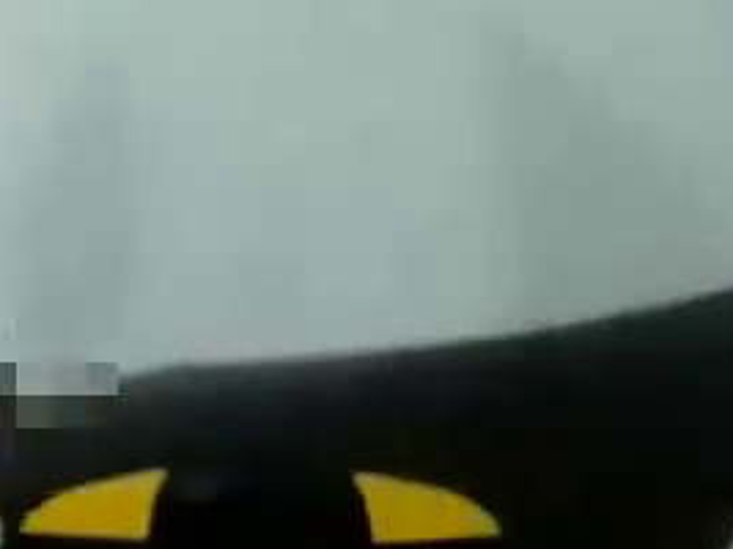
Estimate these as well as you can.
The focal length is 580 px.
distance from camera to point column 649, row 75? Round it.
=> 18 inches
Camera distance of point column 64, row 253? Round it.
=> 37 inches
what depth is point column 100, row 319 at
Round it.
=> 36 inches
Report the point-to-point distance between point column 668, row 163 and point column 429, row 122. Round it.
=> 10 inches
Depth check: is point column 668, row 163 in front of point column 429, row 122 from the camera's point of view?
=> yes
